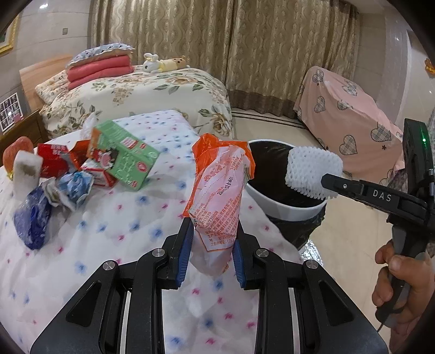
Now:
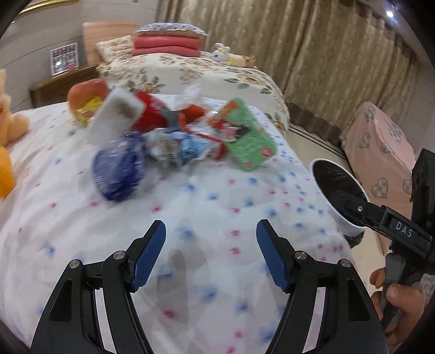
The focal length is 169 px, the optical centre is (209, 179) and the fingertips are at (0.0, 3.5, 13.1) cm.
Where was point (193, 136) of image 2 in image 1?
[82, 173]
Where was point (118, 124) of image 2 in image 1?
[29, 181]
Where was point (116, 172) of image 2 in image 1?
[25, 228]
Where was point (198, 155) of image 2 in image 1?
[87, 190]
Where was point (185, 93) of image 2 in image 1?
[84, 127]
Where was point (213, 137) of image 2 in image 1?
[96, 168]
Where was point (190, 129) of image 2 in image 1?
[81, 165]
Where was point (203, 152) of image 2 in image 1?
[89, 186]
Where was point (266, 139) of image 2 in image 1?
[138, 153]
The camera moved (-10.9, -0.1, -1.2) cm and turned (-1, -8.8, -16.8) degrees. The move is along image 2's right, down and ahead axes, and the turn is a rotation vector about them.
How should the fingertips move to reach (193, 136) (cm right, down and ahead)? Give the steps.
Match in image 1: (82, 173)
Lens distortion: too large to triangulate
Depth ≈ 20.2 cm
Right of the camera = (x − centre x) × depth / focal length = (193 − 209) × 20.2 / 169 = -1.9 cm
Down from the camera = (y − centre y) × depth / focal length = (136 − 179) × 20.2 / 169 = -5.1 cm
Offset = (right, down, depth) − fingertips = (-1.9, -5.1, 20.2) − (0.0, 3.5, 13.1) = (-1.9, -8.6, 7.1) cm
Is that point where the fingertips would close? no
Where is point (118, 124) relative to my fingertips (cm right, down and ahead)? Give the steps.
Match in image 1: (29, 181)
Lens distortion: too large to triangulate
Depth ≈ 17.3 cm
Right of the camera ≈ -10.9 cm
Down from the camera ≈ -6.6 cm
Offset = (right, down, depth) − fingertips = (-10.9, -6.6, 17.3) − (0.0, 3.5, 13.1) = (-10.9, -10.1, 4.2) cm
Is that point where the fingertips would close? no
